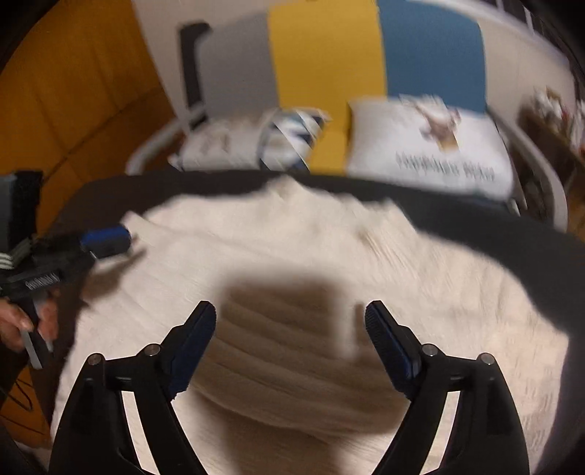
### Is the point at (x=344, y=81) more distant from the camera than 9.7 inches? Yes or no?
yes

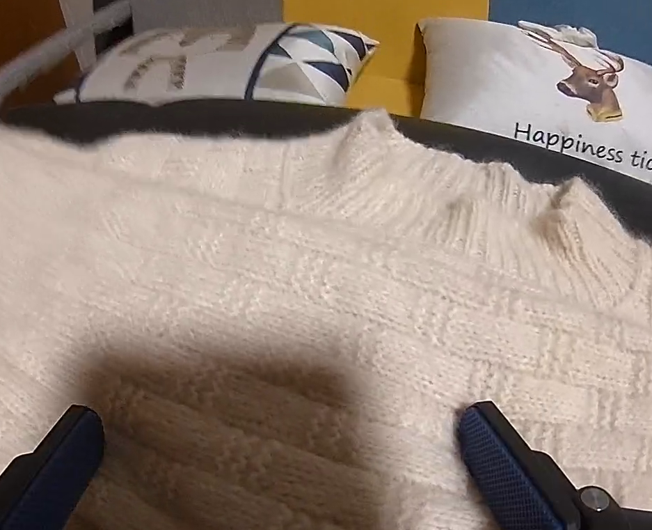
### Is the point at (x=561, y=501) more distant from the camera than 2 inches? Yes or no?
yes

